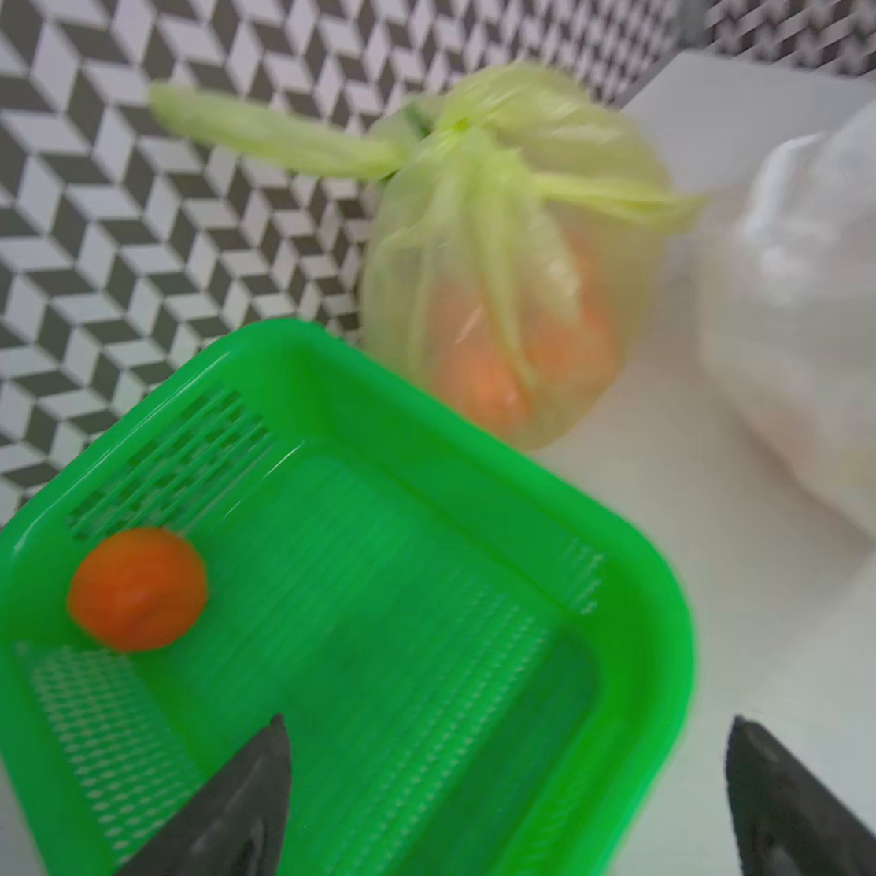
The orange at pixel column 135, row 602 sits 32.0cm from the camera.
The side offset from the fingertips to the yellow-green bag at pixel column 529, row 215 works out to 2.9cm right.
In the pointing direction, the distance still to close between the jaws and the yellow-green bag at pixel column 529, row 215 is 25.5cm.
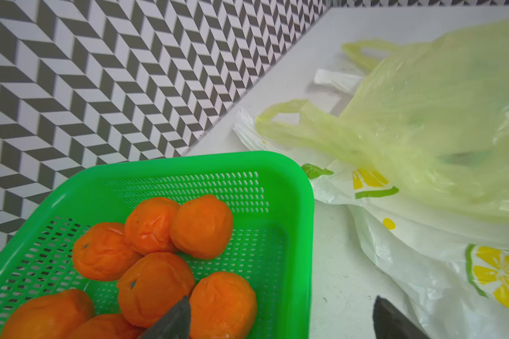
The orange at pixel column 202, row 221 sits 22.9cm from the camera.
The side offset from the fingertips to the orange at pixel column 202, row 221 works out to 7.4cm left.
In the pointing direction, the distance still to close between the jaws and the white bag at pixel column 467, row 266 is 5.6cm.
